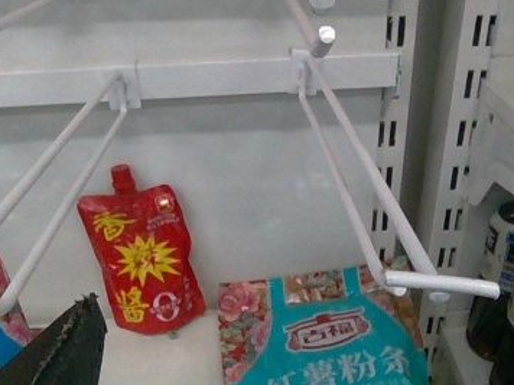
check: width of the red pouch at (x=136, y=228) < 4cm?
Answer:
no
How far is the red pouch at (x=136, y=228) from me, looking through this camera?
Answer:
roughly 54.6cm
